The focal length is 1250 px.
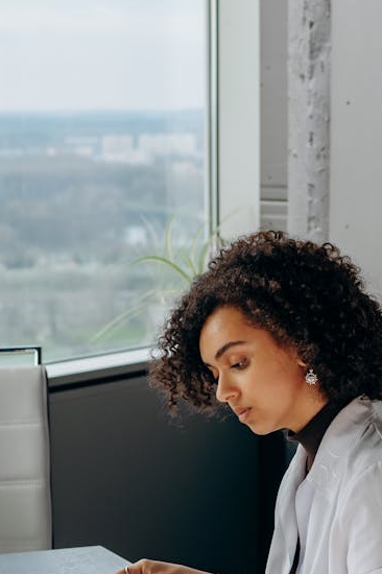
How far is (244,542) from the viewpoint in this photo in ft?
15.0

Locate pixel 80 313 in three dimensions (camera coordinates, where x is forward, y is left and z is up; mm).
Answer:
(4304, 380, -92)

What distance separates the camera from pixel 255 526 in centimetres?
458

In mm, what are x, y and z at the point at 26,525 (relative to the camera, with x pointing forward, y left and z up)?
(2993, 395, -574)

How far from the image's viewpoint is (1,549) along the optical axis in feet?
9.76

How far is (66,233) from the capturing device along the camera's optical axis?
4.26 meters

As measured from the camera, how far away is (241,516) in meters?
4.55

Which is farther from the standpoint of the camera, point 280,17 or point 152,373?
point 280,17

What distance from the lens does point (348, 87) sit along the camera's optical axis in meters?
4.10

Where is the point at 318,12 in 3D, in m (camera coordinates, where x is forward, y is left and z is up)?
(4.22, -0.43, 0.92)

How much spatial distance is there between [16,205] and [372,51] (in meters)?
1.25

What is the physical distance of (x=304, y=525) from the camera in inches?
79.9

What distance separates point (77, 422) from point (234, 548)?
2.76 feet

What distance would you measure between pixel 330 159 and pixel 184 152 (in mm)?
624

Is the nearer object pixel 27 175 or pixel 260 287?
pixel 260 287

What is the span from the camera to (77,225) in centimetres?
429

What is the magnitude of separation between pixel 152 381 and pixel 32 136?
1.98 m

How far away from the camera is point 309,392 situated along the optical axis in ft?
6.60

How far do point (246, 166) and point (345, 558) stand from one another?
282 centimetres

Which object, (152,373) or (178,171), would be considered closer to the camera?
(152,373)

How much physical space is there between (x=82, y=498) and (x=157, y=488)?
31cm
